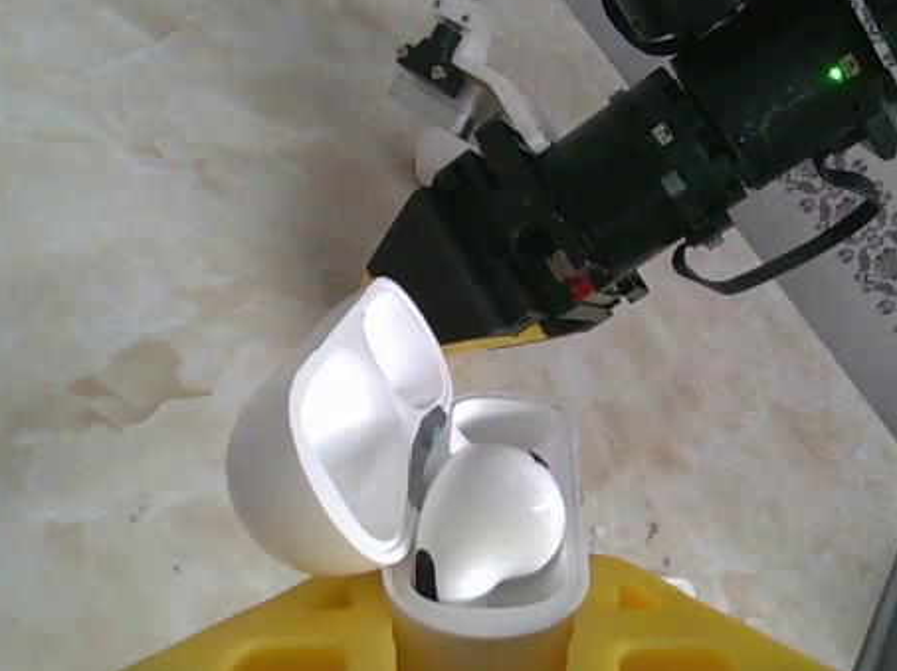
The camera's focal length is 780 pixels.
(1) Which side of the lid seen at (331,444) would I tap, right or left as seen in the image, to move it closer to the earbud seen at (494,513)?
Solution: Left.
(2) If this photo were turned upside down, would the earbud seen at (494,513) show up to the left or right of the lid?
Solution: Left.
